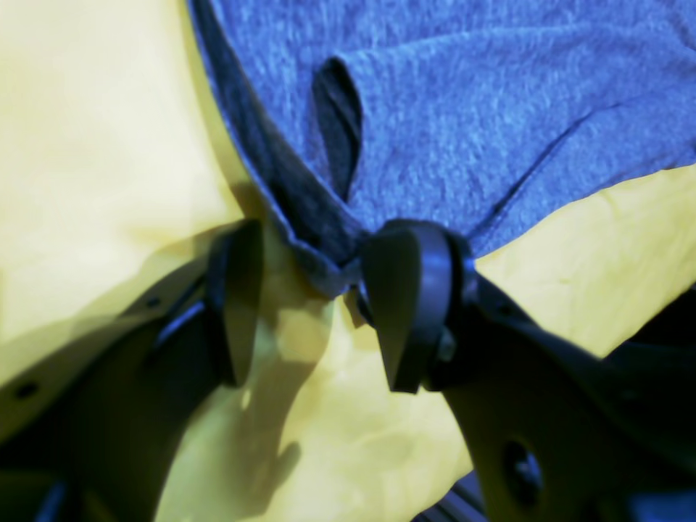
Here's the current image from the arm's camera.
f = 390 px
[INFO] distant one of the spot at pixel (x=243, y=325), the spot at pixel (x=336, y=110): the spot at pixel (x=336, y=110)
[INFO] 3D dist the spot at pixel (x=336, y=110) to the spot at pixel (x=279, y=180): 29 millimetres
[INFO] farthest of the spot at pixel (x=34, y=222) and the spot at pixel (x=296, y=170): the spot at pixel (x=296, y=170)
